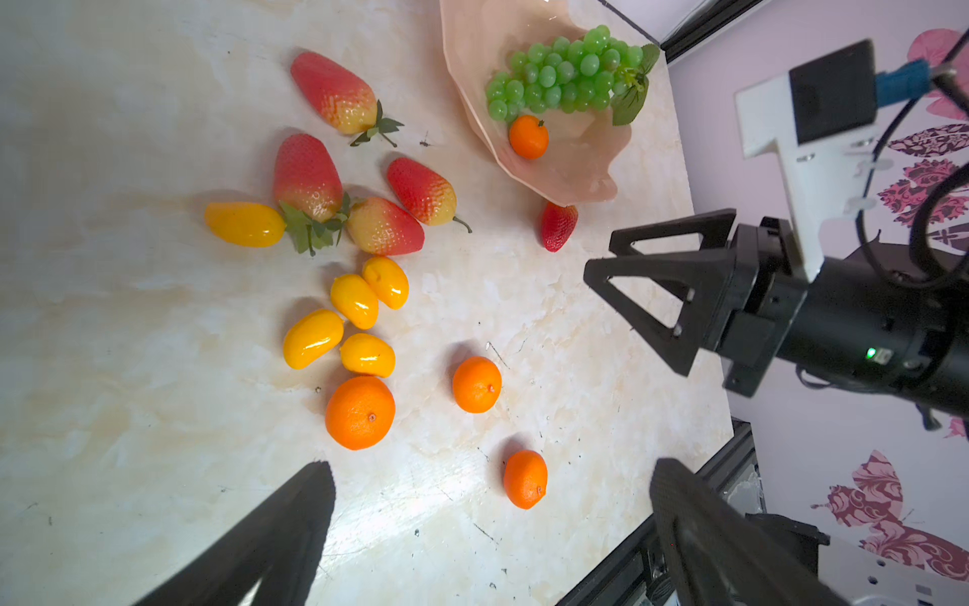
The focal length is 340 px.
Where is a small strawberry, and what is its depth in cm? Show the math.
Position in the image: (385, 230)
Opposite edges: (349, 216), (423, 243)
Size in the image = sqrt((423 - 349)**2 + (243 - 216)**2) = 79 px
True size ~ 5.7 cm
Depth = focal length * true size / size in the image = 340 * 5.7 / 79 = 24.5 cm
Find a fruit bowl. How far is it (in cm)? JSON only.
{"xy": [489, 28], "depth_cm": 34.7}
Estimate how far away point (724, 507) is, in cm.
7.2
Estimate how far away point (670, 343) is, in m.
0.190
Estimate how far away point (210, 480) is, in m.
0.185
